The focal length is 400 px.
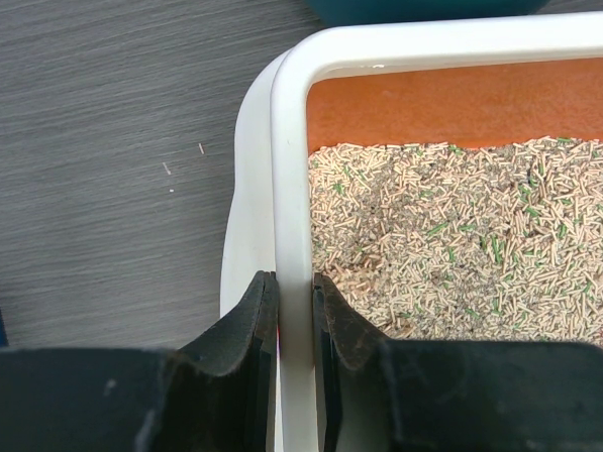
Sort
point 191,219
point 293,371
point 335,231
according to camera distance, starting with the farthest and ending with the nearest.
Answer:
point 191,219, point 335,231, point 293,371

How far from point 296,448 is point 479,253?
20.7 cm

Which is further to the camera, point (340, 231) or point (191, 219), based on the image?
point (191, 219)

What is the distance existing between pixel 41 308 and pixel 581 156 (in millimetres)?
423

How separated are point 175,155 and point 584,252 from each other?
314 millimetres

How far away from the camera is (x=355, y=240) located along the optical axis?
0.28 metres

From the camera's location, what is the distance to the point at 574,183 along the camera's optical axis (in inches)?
11.31

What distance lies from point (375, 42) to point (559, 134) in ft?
0.68

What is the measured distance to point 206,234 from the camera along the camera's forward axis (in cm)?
30.4

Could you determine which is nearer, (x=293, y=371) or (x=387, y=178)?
(x=293, y=371)

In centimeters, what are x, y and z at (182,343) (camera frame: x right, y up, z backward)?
(-9.1, -9.0, -30.1)

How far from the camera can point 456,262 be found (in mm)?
282

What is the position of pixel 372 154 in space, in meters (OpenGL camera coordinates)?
(0.050, 0.051, -0.283)

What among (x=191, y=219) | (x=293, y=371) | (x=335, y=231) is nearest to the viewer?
(x=293, y=371)

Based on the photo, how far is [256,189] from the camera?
294 mm

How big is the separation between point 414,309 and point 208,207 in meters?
0.17

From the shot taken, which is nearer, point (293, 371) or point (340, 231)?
point (293, 371)

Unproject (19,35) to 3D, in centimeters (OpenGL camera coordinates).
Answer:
(-22.2, 15.0, -31.5)

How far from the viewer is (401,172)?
0.932 ft

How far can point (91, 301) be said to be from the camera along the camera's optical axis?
0.30 metres

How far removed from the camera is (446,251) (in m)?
0.28

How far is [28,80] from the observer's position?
31.3 centimetres

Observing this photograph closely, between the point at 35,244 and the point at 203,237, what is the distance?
0.435ft
